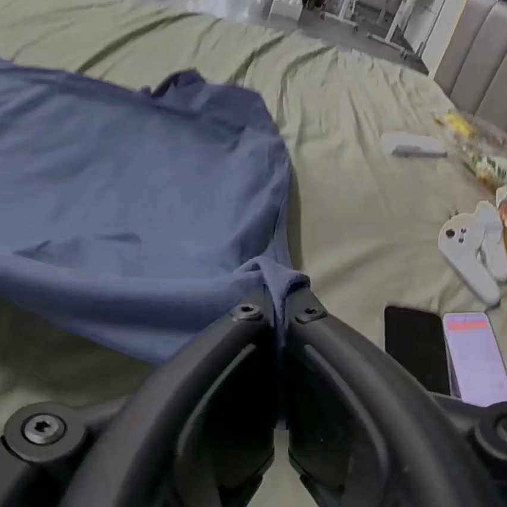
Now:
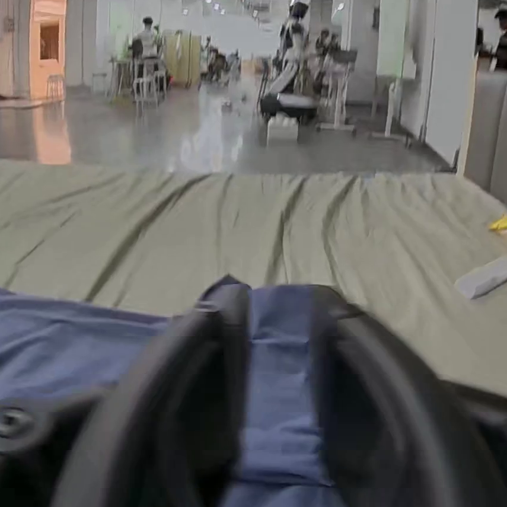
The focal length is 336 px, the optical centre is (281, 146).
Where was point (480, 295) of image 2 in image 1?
[400, 153]
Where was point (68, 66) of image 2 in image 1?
out of view
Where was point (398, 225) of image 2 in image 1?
[352, 87]
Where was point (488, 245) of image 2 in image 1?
[426, 127]
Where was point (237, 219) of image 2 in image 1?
[215, 46]
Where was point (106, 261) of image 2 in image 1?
[97, 53]
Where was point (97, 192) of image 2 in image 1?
[99, 9]
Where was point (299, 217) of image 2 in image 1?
[269, 57]
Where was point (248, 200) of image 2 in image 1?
[229, 36]
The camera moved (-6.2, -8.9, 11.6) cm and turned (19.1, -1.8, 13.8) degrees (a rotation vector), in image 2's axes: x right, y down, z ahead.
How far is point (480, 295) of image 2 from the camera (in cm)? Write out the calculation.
Same point in image 1: (400, 153)
Lens distortion: too large to triangulate
Estimated depth ~ 45.0 cm
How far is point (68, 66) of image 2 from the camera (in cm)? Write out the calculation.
Same point in image 1: out of view, so can't triangulate
Estimated depth ~ 615.1 cm
